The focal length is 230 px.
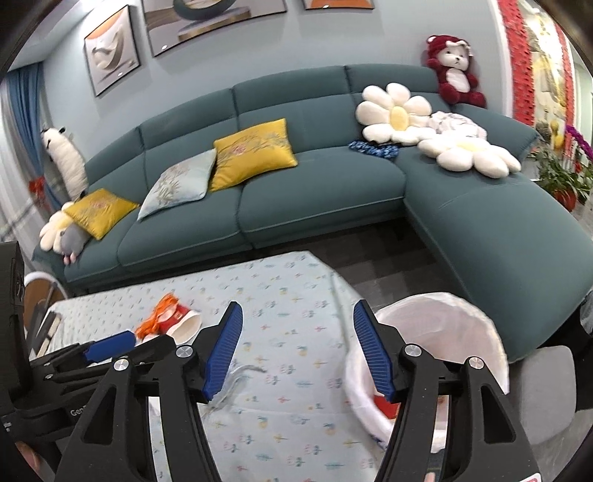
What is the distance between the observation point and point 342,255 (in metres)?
1.119

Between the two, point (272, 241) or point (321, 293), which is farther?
point (272, 241)

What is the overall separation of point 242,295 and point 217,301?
0.058m

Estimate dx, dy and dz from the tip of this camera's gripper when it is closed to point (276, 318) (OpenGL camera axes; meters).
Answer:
(-0.041, -0.089, -0.275)

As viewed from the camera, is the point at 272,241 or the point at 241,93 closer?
the point at 272,241

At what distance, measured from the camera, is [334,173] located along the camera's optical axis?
89.5 centimetres

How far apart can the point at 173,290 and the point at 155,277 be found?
2.159 ft

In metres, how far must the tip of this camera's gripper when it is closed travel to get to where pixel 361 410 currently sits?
0.204

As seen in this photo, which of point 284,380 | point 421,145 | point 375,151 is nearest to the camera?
point 284,380

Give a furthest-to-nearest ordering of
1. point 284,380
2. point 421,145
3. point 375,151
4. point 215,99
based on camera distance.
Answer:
1. point 215,99
2. point 375,151
3. point 421,145
4. point 284,380

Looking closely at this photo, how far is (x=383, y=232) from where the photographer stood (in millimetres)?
1173

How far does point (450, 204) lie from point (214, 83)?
1.502 metres

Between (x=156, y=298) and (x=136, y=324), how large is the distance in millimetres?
93

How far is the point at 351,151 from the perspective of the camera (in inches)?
40.98

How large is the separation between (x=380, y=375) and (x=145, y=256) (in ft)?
3.661

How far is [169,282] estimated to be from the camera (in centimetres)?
54.2

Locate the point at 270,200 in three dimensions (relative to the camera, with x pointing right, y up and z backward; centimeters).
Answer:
(-10.5, 19.0, -87.2)

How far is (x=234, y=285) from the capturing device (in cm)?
49.0

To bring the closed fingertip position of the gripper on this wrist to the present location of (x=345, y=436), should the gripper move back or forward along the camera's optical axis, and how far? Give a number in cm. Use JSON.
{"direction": "forward", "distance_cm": 9.8}

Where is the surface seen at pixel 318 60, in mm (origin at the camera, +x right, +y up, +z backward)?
(134, 1234, -1124)

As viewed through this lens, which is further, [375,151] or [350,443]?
[375,151]

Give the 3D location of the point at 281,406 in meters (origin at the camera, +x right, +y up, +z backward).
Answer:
(-0.024, -0.229, -0.279)

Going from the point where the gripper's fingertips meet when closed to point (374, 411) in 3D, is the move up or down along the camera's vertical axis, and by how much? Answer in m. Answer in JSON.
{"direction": "down", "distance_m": 0.160}

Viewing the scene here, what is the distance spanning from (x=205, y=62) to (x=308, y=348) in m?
1.677

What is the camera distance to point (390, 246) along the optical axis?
1.093 metres

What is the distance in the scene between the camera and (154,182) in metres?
1.258

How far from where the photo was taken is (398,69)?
106.6 centimetres
